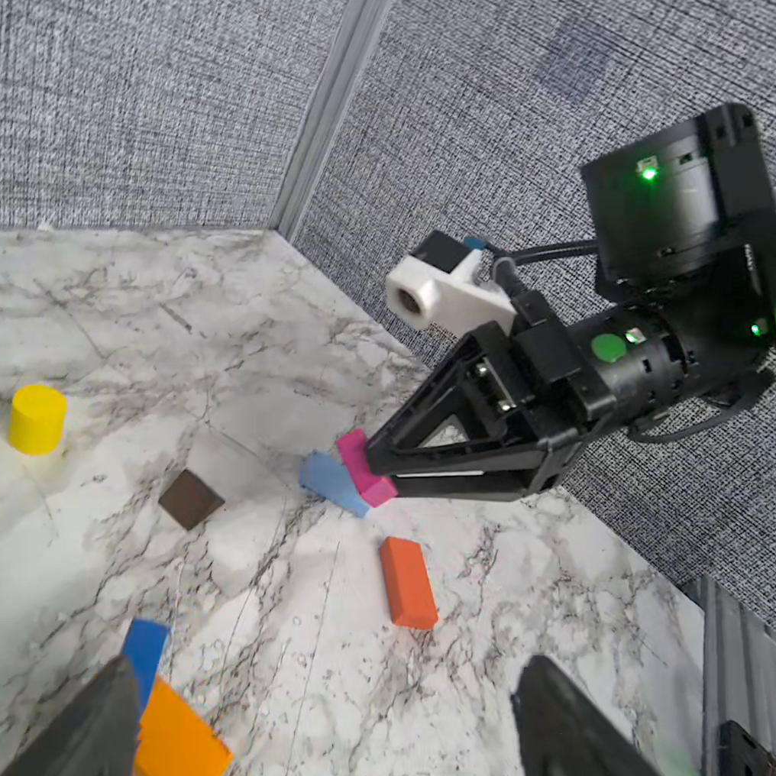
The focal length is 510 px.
Input: how far from the blue block seen at column 323, row 473 are the gripper tips right now
1) 18 cm
2) 10 cm
3) 6 cm
4) 32 cm
Output: 4)
Input: How far is the yellow cylinder laterally from where the fingertips are?
1) 18 cm left
2) 18 cm right
Output: 1)
Input: Quick one: depth of the yellow cylinder?
1) 158 cm
2) 32 cm
3) 54 cm
4) 92 cm
Output: 2)
